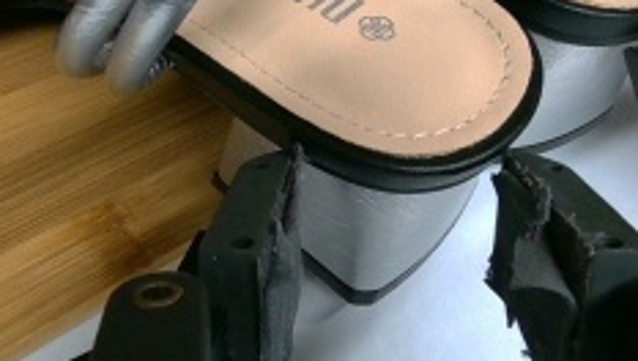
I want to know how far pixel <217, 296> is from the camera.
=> Maybe 70 millimeters.
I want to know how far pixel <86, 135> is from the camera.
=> Maybe 157 millimeters.
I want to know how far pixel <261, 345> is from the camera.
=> Maybe 74 millimeters.
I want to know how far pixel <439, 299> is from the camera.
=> Maybe 151 millimeters.
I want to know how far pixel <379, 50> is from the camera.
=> Maybe 93 millimeters.
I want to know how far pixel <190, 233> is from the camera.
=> Maybe 143 millimeters.
